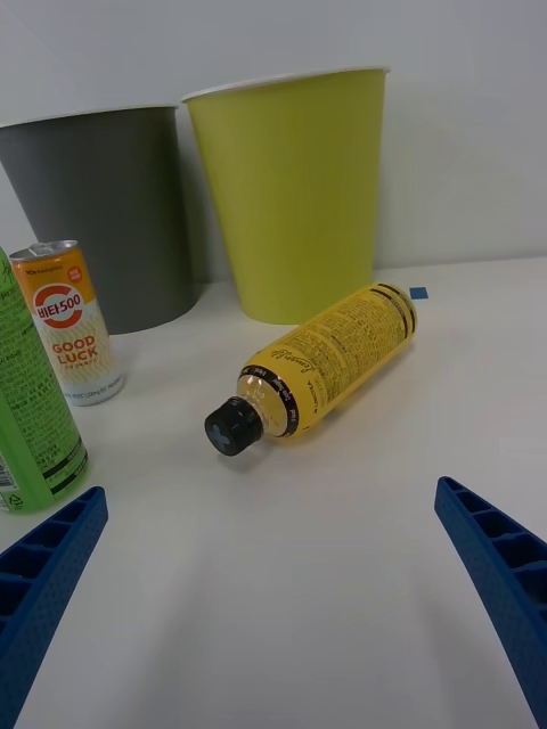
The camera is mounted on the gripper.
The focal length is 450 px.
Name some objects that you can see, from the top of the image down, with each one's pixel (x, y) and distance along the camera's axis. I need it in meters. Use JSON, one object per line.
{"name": "yellow-green trash bin", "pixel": [291, 163], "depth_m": 0.400}
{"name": "dark gray trash bin", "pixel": [109, 182], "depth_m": 0.450}
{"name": "orange and white can", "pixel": [54, 279], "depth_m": 0.334}
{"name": "yellow bottle", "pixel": [291, 384], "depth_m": 0.281}
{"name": "green bottle", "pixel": [43, 456], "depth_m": 0.270}

